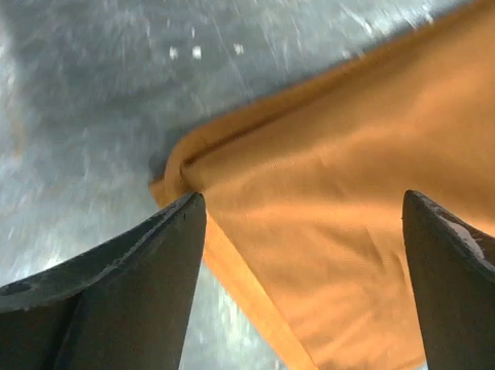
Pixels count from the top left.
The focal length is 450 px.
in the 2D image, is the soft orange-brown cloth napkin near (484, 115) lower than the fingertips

No.

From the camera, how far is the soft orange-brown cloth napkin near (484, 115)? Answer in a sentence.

The range from the camera to the soft orange-brown cloth napkin near (484, 115) is 20.9 centimeters.

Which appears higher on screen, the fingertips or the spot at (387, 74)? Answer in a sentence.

In the picture, the spot at (387, 74) appears higher than the fingertips.

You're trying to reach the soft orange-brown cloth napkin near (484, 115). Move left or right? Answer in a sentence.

From the hand's current position, the soft orange-brown cloth napkin near (484, 115) is to the right.

